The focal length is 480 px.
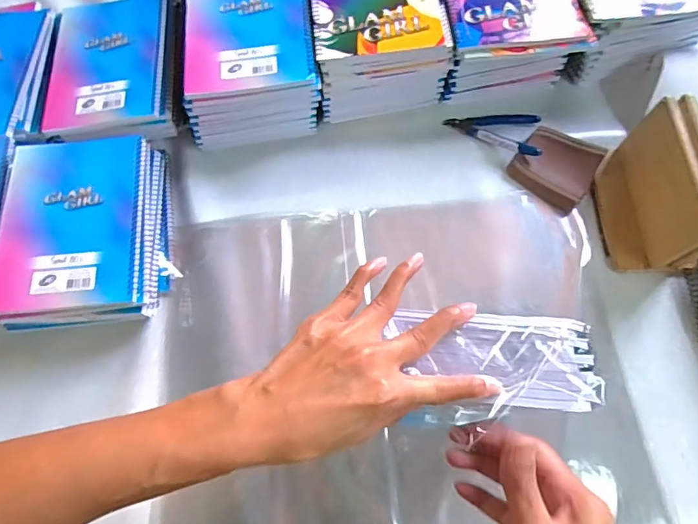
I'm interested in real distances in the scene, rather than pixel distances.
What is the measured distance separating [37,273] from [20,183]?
114 mm

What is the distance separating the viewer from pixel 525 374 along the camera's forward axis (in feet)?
1.070

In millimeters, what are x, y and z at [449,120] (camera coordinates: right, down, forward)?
(134, -190, 632)

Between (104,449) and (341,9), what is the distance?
512 mm

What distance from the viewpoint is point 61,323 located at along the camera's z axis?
1.651 ft

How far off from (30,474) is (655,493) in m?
0.533

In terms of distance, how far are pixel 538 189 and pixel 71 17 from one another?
664 mm

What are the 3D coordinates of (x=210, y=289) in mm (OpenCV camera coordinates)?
(-162, 32, 551)

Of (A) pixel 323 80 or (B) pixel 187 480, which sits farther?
(A) pixel 323 80

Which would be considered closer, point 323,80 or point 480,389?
point 480,389

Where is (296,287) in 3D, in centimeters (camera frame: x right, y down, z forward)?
(-6.2, 2.9, 55.8)

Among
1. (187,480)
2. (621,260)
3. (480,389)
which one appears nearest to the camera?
(187,480)

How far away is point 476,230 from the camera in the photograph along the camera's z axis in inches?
22.78

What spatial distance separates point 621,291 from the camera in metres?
0.549

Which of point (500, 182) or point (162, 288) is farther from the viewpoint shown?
point (500, 182)

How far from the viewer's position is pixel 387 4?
554mm

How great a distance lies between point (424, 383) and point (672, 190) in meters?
0.376

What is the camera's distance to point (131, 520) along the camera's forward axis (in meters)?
0.478

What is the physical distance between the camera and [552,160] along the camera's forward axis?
0.593 meters

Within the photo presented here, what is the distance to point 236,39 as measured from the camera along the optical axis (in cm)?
54.4

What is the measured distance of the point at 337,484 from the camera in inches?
19.29

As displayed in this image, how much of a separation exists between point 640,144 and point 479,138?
177mm

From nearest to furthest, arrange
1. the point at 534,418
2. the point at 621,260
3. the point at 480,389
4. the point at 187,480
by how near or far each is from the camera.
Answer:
the point at 187,480, the point at 480,389, the point at 534,418, the point at 621,260
